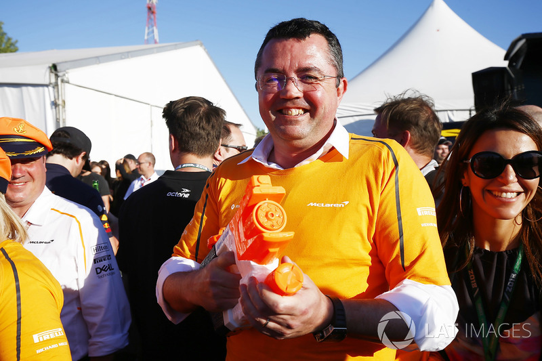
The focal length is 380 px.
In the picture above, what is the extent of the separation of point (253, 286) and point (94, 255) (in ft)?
5.20

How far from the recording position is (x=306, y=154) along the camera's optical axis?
1.72 metres

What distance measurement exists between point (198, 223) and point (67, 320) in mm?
1129

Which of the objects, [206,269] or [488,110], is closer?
[206,269]

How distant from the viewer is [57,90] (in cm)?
788

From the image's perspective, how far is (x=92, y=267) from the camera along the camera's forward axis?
228 centimetres

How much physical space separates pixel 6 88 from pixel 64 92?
1112 mm

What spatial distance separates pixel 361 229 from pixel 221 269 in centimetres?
54

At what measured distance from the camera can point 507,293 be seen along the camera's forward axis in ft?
5.89

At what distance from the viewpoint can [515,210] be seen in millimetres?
1859

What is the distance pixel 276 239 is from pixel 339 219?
456 millimetres

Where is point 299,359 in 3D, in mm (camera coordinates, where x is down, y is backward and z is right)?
(671, -1418, 105)

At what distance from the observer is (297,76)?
5.35 ft

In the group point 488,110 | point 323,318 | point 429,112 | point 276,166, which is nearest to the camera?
point 323,318

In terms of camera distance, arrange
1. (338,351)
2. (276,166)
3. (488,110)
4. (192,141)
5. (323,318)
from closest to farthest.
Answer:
(323,318), (338,351), (276,166), (488,110), (192,141)

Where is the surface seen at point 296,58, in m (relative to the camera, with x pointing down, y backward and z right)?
(-0.52, -1.61, 0.11)

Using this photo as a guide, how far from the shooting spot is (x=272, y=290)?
3.43 ft

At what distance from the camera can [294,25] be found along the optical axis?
65.2 inches

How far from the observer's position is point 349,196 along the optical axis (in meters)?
1.46

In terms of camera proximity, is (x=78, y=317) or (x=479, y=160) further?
(x=78, y=317)

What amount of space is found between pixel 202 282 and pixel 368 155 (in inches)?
31.9

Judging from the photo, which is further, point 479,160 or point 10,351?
point 479,160

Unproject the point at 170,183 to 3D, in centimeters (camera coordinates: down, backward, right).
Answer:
(2, -277, -73)
